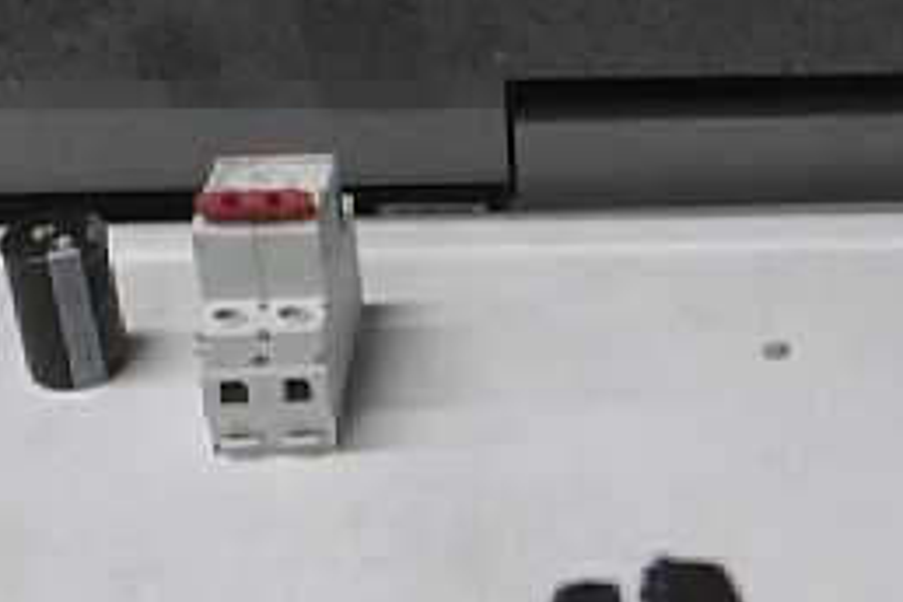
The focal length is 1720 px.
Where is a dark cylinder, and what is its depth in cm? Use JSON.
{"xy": [54, 250], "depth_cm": 48.8}
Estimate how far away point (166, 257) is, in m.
0.571
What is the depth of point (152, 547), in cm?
44.7
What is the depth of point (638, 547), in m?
0.444
